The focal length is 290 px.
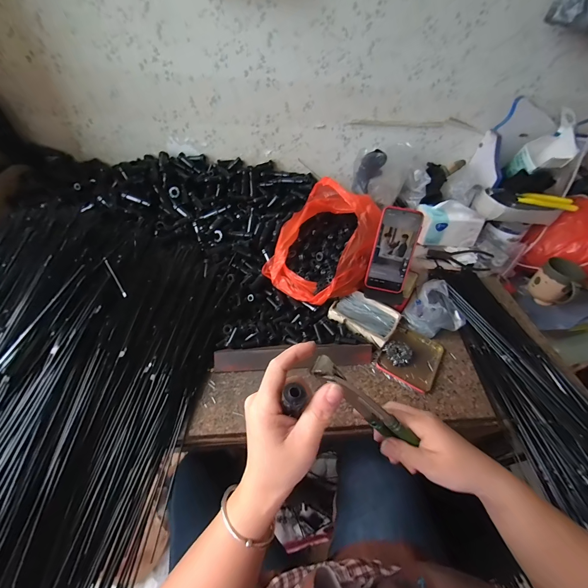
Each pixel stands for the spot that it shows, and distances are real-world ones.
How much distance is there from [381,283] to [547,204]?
499 mm

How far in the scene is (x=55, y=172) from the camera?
0.72 metres

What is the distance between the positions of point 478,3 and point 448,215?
0.42 metres

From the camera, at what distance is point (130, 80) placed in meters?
0.66

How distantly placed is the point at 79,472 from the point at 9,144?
76.0cm

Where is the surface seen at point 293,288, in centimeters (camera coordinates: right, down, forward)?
(0.0, -1.1, 61.0)

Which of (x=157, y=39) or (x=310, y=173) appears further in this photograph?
(x=310, y=173)

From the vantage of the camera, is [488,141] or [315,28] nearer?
[315,28]

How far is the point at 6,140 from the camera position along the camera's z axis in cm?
67.7

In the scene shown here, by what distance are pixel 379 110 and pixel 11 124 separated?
86.9 cm

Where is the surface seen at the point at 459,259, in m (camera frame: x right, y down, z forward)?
(0.431, -0.090, 0.767)

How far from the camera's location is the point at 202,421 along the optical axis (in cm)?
46.1

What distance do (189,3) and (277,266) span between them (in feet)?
1.77

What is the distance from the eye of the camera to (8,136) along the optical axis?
2.228 ft

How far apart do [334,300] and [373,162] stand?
1.168ft

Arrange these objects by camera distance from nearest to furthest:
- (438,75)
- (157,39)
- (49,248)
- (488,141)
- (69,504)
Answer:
(69,504)
(49,248)
(157,39)
(438,75)
(488,141)

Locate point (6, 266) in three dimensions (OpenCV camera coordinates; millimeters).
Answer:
(-460, -45, 470)

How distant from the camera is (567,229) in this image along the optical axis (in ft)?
2.50

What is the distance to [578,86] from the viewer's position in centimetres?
72.1

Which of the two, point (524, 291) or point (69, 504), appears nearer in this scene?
point (69, 504)

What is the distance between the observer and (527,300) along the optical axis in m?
0.79

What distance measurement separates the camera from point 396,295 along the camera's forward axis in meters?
0.60

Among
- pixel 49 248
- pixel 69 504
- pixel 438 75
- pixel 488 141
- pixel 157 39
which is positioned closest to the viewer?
pixel 69 504
